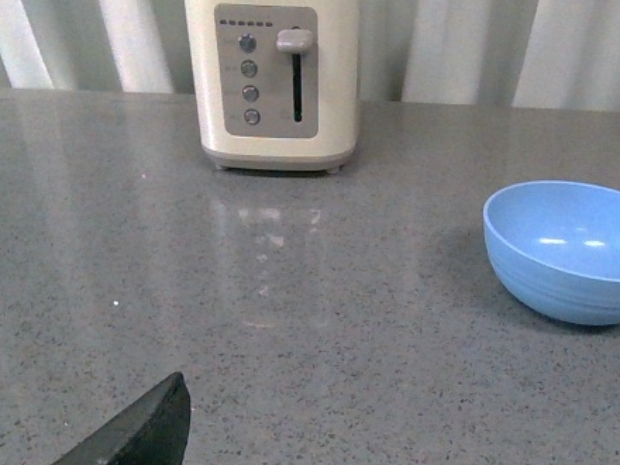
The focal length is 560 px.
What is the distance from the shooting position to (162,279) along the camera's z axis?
400mm

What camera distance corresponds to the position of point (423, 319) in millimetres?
353

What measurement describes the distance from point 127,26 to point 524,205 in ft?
1.975

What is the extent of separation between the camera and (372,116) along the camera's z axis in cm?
73.8

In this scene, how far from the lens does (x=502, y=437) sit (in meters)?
0.266

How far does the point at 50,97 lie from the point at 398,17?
47.8 centimetres

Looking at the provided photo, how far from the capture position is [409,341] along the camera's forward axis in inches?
13.12

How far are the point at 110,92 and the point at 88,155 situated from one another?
0.244 m

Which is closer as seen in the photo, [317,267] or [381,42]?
[317,267]

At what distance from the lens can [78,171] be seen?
22.78 inches

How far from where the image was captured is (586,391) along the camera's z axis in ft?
0.960

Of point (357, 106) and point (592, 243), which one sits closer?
point (592, 243)

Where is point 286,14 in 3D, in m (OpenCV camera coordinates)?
(-0.018, -0.177, 0.476)

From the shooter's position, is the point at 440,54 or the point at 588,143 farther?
the point at 440,54

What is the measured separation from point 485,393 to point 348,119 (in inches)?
12.39

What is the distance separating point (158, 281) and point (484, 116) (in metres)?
0.514

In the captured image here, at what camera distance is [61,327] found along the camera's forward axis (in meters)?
0.355

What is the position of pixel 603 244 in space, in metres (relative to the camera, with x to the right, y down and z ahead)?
(0.213, 0.008, 0.389)

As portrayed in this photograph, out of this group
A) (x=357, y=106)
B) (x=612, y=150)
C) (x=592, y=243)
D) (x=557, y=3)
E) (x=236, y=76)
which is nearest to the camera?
(x=592, y=243)

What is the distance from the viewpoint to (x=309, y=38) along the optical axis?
0.474m

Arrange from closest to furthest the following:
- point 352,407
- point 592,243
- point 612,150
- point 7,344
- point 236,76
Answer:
1. point 352,407
2. point 7,344
3. point 592,243
4. point 236,76
5. point 612,150

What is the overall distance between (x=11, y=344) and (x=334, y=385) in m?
0.192

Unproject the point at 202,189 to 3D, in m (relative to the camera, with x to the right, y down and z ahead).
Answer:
(-0.098, -0.039, 0.535)
